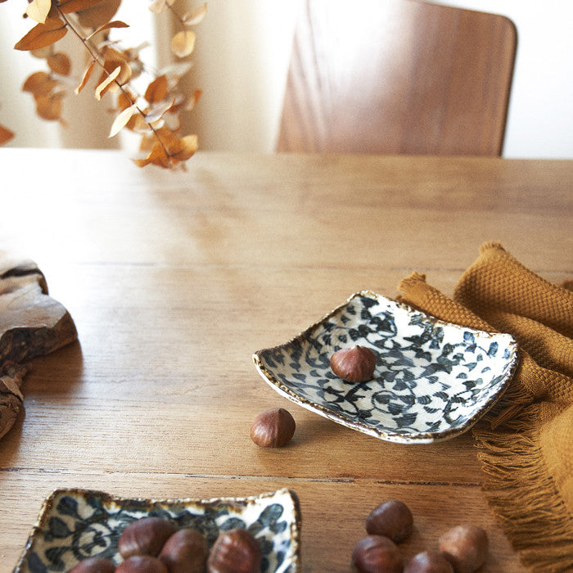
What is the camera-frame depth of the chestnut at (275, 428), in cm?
60.9
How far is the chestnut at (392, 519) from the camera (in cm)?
51.3
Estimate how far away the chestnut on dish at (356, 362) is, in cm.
68.8
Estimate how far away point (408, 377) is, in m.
0.691
